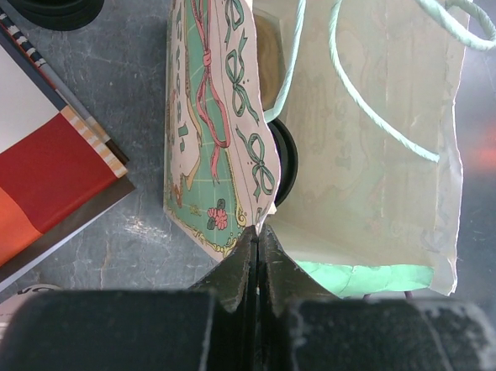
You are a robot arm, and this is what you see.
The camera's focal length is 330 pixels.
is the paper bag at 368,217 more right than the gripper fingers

yes

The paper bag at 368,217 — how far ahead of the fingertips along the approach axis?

About 5.8 cm along the axis.

